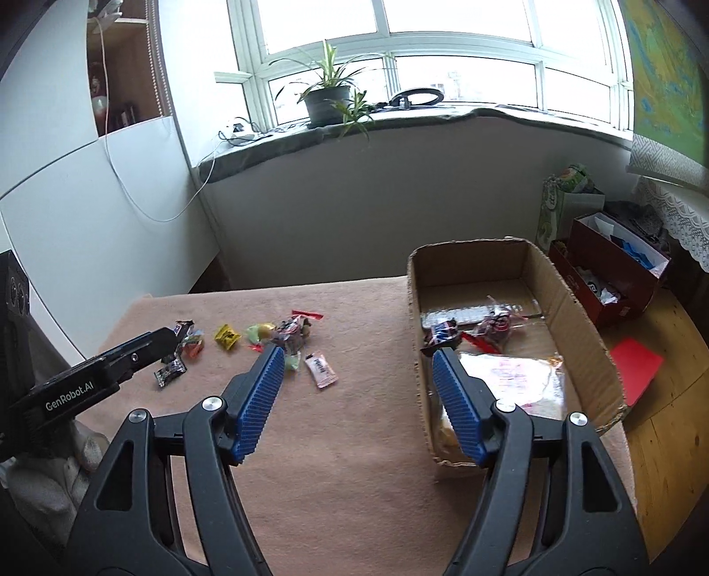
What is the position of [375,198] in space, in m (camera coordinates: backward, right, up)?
(-0.756, 0.057, 0.233)

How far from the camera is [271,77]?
3.690 feet

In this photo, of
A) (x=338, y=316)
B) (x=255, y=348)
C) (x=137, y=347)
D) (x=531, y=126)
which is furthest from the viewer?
(x=531, y=126)

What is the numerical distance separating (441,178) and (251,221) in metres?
0.59

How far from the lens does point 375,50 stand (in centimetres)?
102.5

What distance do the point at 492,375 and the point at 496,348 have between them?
51 mm

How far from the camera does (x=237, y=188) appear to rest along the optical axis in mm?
754

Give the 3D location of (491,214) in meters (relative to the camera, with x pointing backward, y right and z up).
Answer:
(-0.760, 0.420, 0.204)

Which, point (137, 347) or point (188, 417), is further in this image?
point (137, 347)

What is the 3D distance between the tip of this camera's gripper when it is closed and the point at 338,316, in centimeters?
22.4

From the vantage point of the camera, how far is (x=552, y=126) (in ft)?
1.83

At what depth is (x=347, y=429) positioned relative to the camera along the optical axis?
227 mm

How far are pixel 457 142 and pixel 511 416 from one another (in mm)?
744

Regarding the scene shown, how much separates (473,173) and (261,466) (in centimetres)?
80.4

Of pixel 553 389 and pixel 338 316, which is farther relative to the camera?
pixel 338 316

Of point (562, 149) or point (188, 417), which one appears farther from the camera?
point (562, 149)

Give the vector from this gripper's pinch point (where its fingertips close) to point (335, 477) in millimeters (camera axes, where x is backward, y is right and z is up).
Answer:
(-58, -18, -131)

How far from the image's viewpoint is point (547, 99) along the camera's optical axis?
3.399 feet

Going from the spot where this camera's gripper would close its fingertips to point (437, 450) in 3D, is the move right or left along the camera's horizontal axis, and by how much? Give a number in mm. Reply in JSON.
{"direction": "right", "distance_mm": 59}

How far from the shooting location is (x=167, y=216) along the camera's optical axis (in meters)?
0.63

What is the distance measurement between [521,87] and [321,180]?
136.2 cm

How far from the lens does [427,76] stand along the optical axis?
111.4 cm

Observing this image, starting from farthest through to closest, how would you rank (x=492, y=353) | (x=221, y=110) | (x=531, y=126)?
(x=221, y=110) → (x=531, y=126) → (x=492, y=353)

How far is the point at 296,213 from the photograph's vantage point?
2.607 feet

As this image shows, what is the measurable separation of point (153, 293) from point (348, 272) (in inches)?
24.15

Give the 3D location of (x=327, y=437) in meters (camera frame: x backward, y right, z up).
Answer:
(-0.223, -0.026, -0.145)

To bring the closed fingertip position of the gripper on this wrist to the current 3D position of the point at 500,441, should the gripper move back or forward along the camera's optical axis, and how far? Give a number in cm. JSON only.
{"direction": "back", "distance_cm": 7.0}
